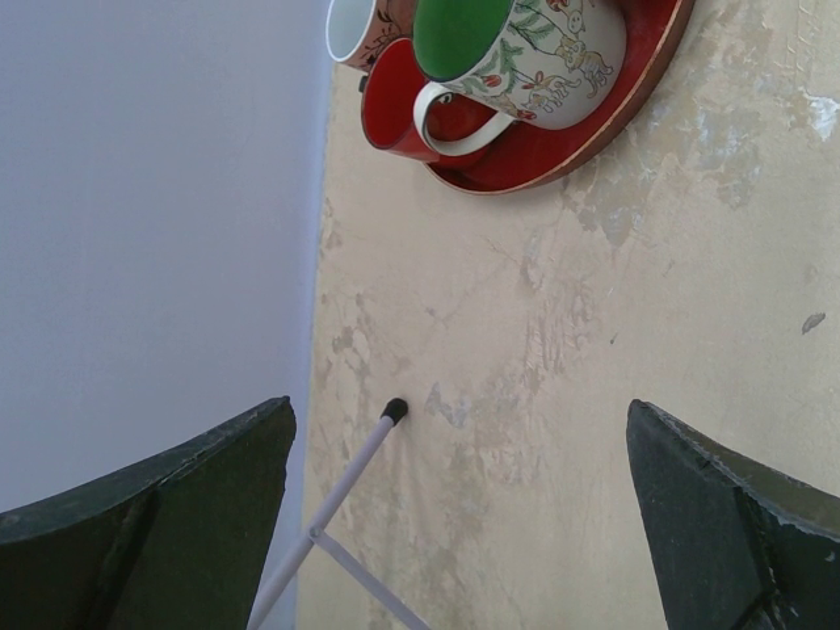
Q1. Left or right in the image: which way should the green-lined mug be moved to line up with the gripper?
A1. left

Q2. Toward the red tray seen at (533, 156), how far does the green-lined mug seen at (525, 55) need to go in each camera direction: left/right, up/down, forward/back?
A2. right 1 cm / down 3 cm / forward 10 cm

